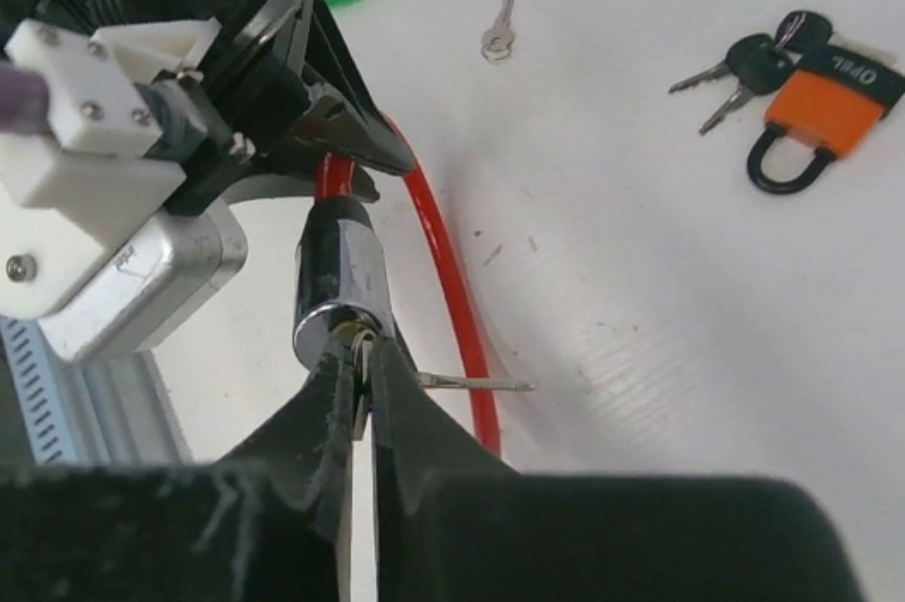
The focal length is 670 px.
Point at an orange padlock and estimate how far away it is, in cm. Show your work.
Position in the image: (839, 93)
Opposite edges: (780, 91), (853, 148)
Apparent span = √((853 - 780)² + (148 - 91)²) = 93 px
True span ≈ 4.2 cm
Distance from the camera = focal length · true span / apparent span = 670 · 4.2 / 93 = 30.3 cm
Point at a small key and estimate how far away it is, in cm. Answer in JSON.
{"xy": [767, 70], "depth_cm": 33.5}
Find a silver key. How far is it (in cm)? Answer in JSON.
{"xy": [496, 41], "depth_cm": 41.0}
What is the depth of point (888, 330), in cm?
29.7
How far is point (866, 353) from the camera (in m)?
0.299
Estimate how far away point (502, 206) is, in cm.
38.5
